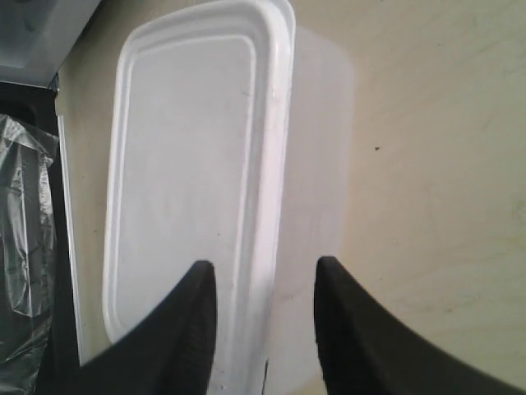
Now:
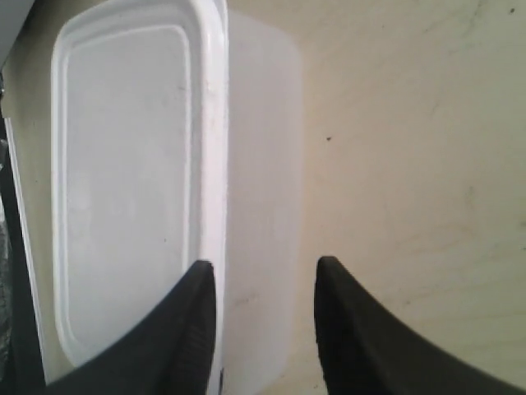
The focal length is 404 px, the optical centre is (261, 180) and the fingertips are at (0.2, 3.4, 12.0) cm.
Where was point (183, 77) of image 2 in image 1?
[248, 84]
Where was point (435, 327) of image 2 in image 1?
[476, 335]
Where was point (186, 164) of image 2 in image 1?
[244, 164]
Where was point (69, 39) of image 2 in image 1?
[136, 45]
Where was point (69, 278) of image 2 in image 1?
[118, 266]
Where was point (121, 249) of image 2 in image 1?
[172, 241]
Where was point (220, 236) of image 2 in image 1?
[273, 234]
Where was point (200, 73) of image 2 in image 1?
[266, 80]
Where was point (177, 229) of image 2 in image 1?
[230, 225]
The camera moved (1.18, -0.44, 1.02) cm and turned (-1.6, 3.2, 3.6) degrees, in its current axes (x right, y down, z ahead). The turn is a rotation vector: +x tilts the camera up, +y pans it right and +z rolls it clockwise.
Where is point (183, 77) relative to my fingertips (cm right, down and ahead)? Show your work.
Same point in image 1: (248, 84)
Lens distortion: small
Without the rotation = (248, 84) rotated by (1.6, -3.2, -3.6) degrees = (219, 73)
Shift in x = 219 - 183 = 36 px
Pixels from centre = 219 - 261 = -42 px
Depth = (focal length * move right - pixels from centre * move ahead) / shift = (404 * 1.18 - (-42) * 1.02) / 36 = (476.72 - (-42.84)) / 36 = 519.56 / 36 = 14.4 cm
Right of the camera = (x - centre x) * depth / focal length = (183 - 261) * 14.4 / 404 = -2.8 cm
Down from the camera = (y - centre y) * depth / focal length = (77 - 180) * 14.4 / 404 = -3.7 cm
From the fingertips = (right, down, depth) - fingertips = (-2.8, -3.7, 14.4) - (0.2, 3.4, 12.0) = (-3.0, -7.1, 2.4) cm
Is that point where the fingertips would close? no
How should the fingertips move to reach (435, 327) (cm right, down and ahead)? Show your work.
Same point in image 1: (476, 335)
Lens distortion: small
Without the rotation = (476, 335) rotated by (1.6, -3.2, -3.6) degrees = (454, 306)
Shift in y = 306 - 327 = -21 px
Pixels from centre = 306 - 180 = 126 px
Depth = (focal length * move down - pixels from centre * move ahead) / shift = (404 * (-0.44) - 126 * 1.02) / (-21) = (-177.76 - 128.52) / (-21) = -306.28 / (-21) = 14.6 cm
Right of the camera = (x - centre x) * depth / focal length = (435 - 261) * 14.6 / 404 = 6.3 cm
Down from the camera = (y - centre y) * depth / focal length = (327 - 180) * 14.6 / 404 = 5.3 cm
From the fingertips = (right, down, depth) - fingertips = (6.3, 5.3, 14.6) - (0.2, 3.4, 12.0) = (6.1, 1.9, 2.6) cm
Is that point where the fingertips would close? no
